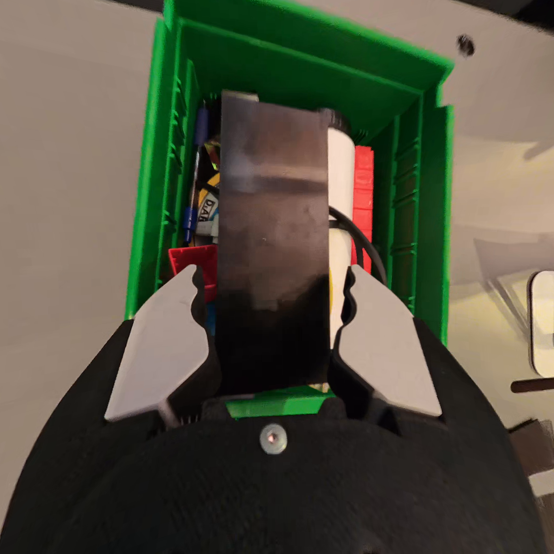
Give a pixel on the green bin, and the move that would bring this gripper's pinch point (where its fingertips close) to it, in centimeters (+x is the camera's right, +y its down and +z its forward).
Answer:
[299,66], offset (2.0, -16.1, 4.0)

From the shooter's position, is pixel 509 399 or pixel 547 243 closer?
pixel 509 399

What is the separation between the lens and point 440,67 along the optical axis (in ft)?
0.593

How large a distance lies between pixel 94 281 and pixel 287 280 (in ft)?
0.603

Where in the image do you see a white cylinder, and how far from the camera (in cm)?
[340, 179], 18.9 cm

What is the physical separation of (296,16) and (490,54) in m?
0.428

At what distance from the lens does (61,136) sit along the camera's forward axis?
209mm

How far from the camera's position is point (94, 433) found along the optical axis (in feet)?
0.179

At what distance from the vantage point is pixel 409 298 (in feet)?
0.649

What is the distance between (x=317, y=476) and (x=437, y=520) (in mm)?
21

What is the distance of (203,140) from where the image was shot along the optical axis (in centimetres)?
20.4

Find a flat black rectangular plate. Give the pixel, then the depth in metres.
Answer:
(272, 194), 0.152 metres

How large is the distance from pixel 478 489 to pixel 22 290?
0.990 feet

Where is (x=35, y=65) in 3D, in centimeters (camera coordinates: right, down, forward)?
(-21.4, -18.7, 20.6)

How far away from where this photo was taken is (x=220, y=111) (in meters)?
0.213

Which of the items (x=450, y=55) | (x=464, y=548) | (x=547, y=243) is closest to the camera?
(x=464, y=548)

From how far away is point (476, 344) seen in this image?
345 millimetres

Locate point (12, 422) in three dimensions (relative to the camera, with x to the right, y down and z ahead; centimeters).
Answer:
(-22.1, 12.2, 19.5)

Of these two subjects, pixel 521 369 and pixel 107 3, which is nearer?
pixel 107 3

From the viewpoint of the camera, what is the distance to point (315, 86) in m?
0.202
